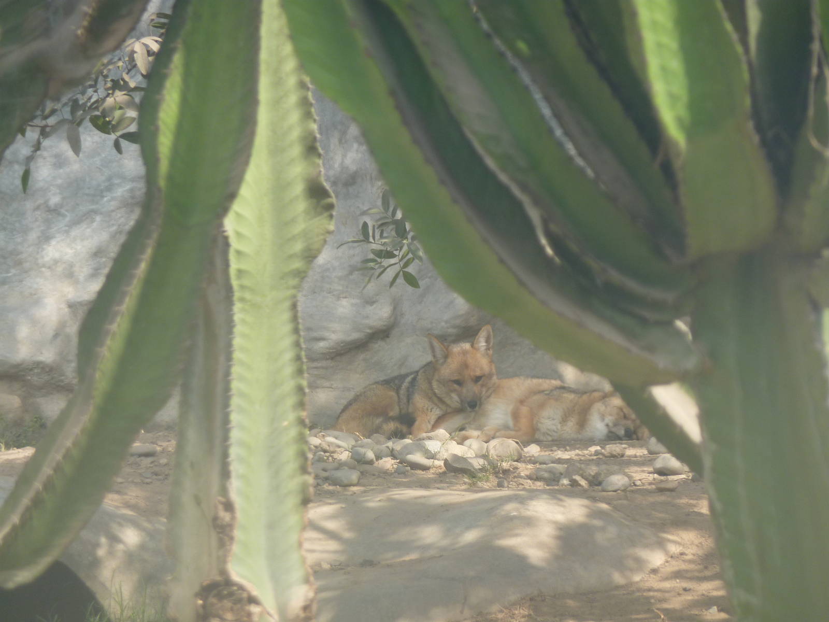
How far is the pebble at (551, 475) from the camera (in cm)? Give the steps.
Edges: (533, 472), (564, 472)
Physical size ~ 6.5 cm
Size in the image = 564 - 533 = 31 px
Focal length ~ 7110 px
Distance from the camera = focal length * physical size / size in the image = 7110 * 6.5 / 31 = 1490.8 cm
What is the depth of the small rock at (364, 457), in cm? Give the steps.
Edges: (350, 454), (375, 456)
Physical size ~ 5.2 cm
Size in the image = sqrt((375 - 350)**2 + (456 - 454)**2) = 25 px
Distance from the camera = focal length * physical size / size in the image = 7110 * 5.2 / 25 = 1478.9 cm
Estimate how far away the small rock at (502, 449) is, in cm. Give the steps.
Edges: (486, 449), (523, 450)
Physical size ~ 7.8 cm
Size in the image = sqrt((523 - 486)**2 + (450 - 449)**2) = 37 px
Distance from the camera = focal length * physical size / size in the image = 7110 * 7.8 / 37 = 1498.9 cm
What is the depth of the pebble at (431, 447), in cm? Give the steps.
Edges: (417, 440), (440, 440)
Physical size ~ 4.9 cm
Size in the image = 440 - 417 = 23 px
Distance from the camera = focal length * physical size / size in the image = 7110 * 4.9 / 23 = 1514.7 cm
